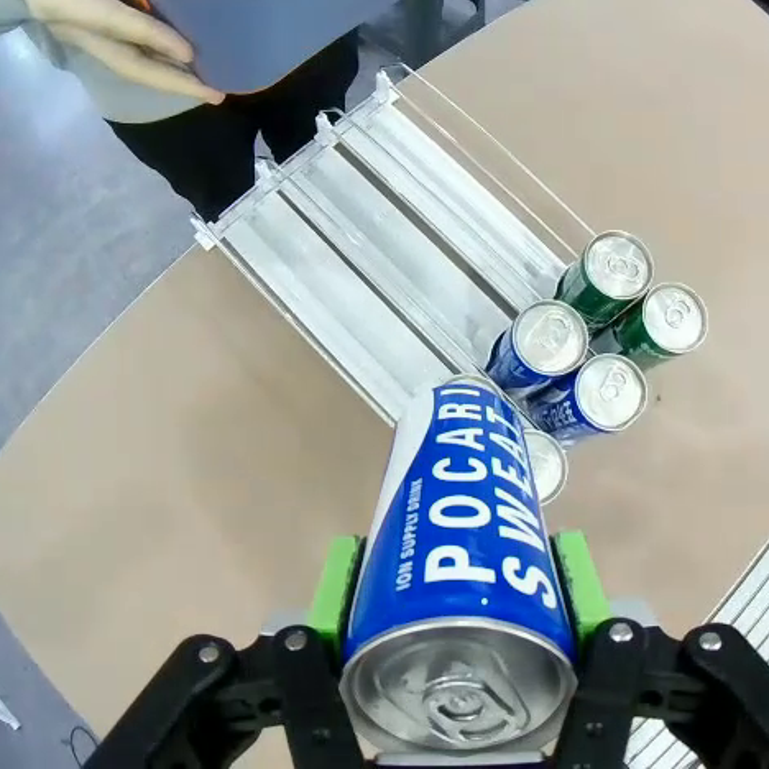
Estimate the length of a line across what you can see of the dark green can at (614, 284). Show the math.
Real size ≈ 4.7 cm
Opposite edges: (582, 255), (632, 300)
Size in the image = √((632 - 582)² + (300 - 255)²) = 67 px
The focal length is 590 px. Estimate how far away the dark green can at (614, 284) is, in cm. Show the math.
Depth = focal length · real size / size in the image = 590 · 4.7 / 67 = 41.4 cm
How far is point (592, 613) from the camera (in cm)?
11.2
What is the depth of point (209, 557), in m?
0.471
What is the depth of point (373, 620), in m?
0.103
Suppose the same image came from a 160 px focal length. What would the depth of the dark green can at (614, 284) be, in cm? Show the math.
Depth = focal length · real size / size in the image = 160 · 4.7 / 67 = 11.2 cm
